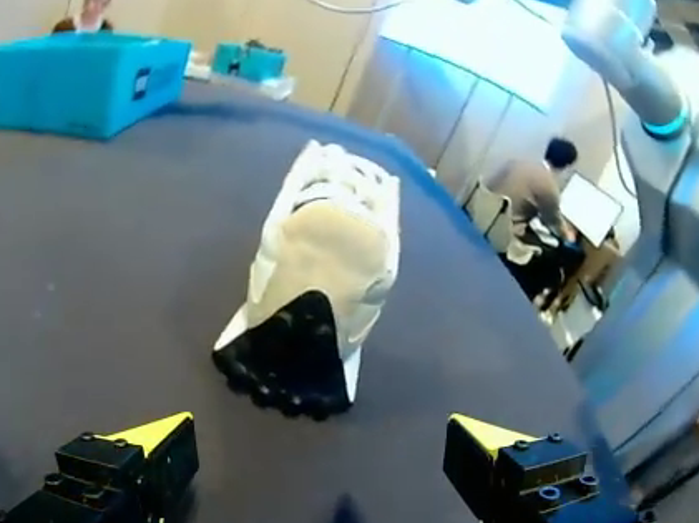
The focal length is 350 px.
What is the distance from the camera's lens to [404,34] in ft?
5.740

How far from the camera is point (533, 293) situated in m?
2.266

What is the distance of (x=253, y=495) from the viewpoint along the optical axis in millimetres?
143

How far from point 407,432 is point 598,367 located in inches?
24.06

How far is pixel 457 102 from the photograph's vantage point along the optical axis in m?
2.109

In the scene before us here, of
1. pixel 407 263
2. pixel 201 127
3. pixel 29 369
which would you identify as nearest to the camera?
pixel 29 369

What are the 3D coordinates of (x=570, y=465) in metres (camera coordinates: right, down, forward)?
(0.055, 0.048, 0.063)

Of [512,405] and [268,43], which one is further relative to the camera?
[268,43]

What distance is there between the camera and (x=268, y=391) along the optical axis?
18.5 cm

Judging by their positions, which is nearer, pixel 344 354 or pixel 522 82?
pixel 344 354

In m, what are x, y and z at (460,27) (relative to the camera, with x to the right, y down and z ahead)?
(0.642, -1.319, 1.583)

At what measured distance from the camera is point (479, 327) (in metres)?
0.357

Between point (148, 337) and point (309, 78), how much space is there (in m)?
2.395

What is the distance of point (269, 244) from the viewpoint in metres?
0.173

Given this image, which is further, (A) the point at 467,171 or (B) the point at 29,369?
(A) the point at 467,171

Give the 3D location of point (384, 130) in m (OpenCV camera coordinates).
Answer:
(0.248, -0.905, 2.302)

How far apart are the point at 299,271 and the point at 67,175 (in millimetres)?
343

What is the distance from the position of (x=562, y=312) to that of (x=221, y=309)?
7.350 feet

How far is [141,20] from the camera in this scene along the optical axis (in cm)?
180.6

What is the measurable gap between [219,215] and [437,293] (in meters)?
0.248

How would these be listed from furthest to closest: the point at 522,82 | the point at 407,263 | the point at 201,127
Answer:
the point at 522,82 > the point at 201,127 > the point at 407,263

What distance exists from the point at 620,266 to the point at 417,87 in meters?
1.993

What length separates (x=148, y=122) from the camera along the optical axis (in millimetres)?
499
